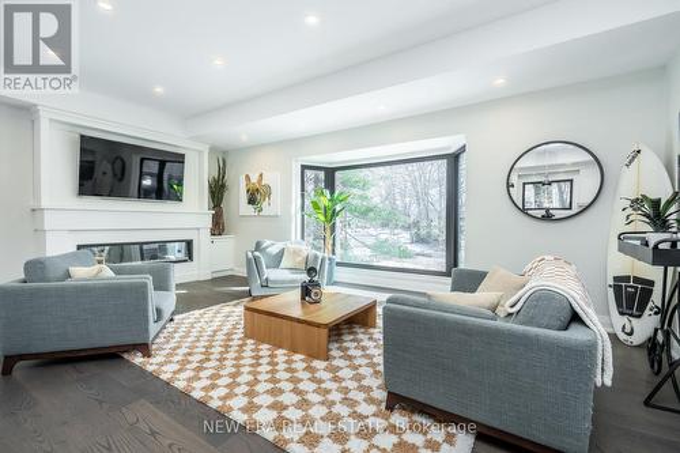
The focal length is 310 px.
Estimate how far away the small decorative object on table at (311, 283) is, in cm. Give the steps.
Opposite edges: (311, 266), (311, 303)
Real size ≈ 37.2 cm
Size in the image = 303 - 266 = 37 px
Distance from the camera = focal length · real size / size in the image = 310 · 37.2 / 37 = 311.7 cm
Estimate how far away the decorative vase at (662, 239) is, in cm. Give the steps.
Opposite edges: (645, 240), (679, 240)
Real size ≈ 19.8 cm
Size in the image = 679 - 645 = 34 px
Distance from the camera = focal length · real size / size in the image = 310 · 19.8 / 34 = 180.5 cm
